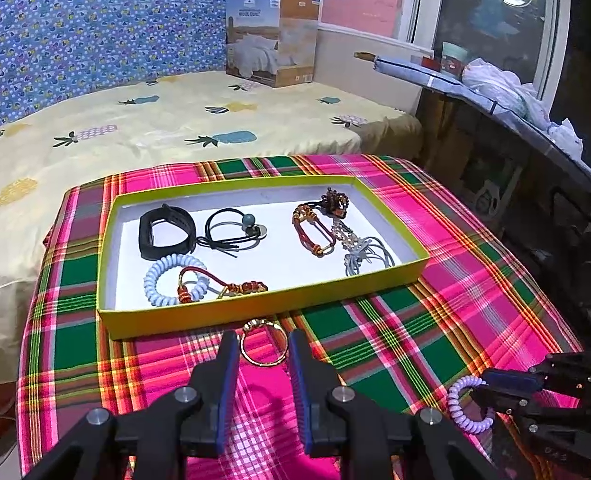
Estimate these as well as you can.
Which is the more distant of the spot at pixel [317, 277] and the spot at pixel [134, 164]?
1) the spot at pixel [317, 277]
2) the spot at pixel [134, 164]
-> 2)
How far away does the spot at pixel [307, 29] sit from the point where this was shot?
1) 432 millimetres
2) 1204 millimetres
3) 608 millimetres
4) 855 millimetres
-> 2)
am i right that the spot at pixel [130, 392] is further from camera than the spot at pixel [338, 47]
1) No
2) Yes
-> 1)
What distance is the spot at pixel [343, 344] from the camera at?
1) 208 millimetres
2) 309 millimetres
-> 1)
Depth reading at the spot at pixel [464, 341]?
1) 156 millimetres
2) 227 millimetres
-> 2)
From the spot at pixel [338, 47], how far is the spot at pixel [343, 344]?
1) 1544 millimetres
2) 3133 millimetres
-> 1)
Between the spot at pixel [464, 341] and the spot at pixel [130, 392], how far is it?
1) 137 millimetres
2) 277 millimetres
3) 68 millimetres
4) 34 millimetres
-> 2)
